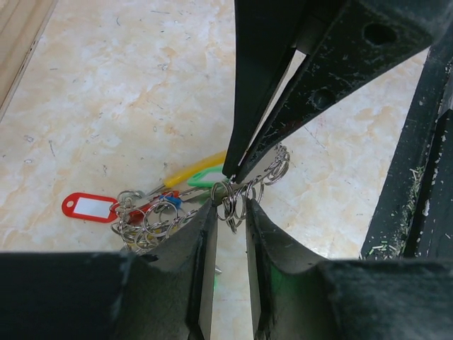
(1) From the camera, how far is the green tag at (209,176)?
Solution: ~17.7 cm.
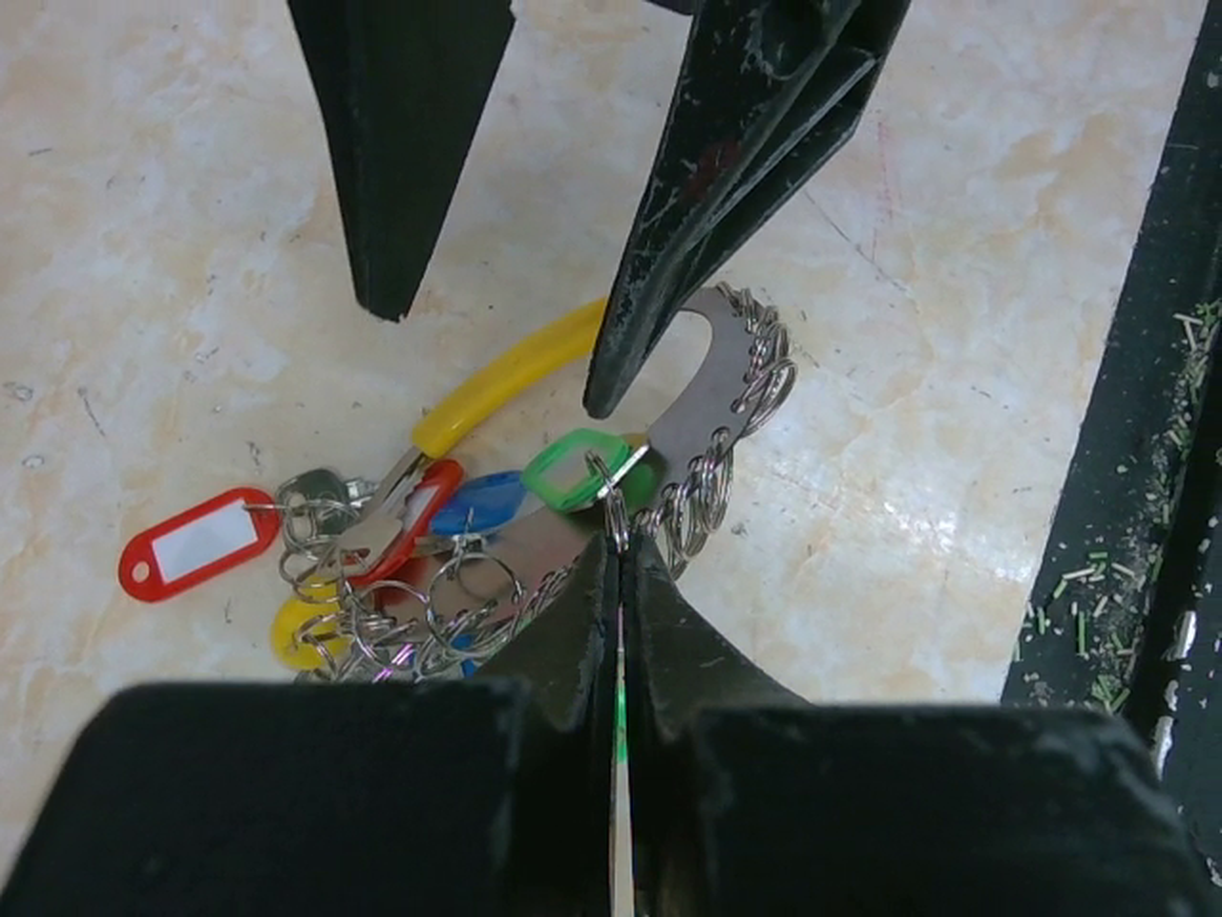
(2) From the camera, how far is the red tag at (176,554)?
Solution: ~21.9 cm.
